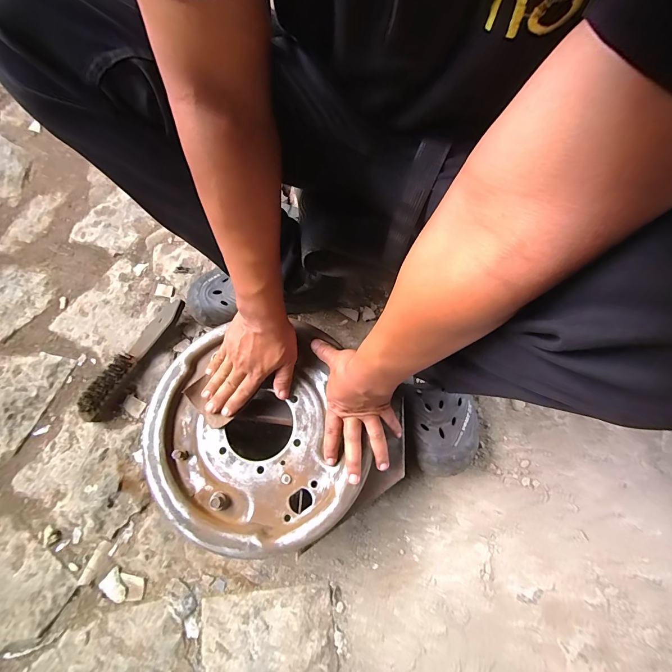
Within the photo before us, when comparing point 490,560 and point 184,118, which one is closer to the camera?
point 184,118

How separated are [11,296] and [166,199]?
0.460 meters

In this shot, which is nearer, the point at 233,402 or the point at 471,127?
the point at 471,127

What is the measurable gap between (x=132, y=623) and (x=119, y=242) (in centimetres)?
61.5

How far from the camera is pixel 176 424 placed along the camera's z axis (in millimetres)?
447

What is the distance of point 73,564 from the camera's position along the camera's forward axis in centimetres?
46.8

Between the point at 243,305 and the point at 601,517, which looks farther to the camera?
the point at 601,517

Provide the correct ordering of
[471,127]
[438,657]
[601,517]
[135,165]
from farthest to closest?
[601,517] → [438,657] → [135,165] → [471,127]

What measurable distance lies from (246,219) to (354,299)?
32.5cm

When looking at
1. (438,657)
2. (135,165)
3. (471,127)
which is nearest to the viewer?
(471,127)

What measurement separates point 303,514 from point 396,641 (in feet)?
0.730

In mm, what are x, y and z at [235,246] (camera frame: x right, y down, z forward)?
(-100, -89, 327)

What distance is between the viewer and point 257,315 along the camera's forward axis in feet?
1.266

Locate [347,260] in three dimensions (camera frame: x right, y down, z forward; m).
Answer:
(0.016, -0.104, 0.457)

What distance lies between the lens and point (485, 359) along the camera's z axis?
0.252m

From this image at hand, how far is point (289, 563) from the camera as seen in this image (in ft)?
1.545

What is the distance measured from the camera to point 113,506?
0.484 m

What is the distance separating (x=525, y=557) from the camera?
18.71 inches

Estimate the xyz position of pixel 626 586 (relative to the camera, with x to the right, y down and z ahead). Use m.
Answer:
(0.397, 0.343, 0.453)

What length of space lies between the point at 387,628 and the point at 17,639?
48.4 centimetres

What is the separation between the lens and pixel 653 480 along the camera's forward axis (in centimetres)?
49.9

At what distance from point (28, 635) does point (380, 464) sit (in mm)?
513

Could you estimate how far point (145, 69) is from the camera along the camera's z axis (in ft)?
0.881
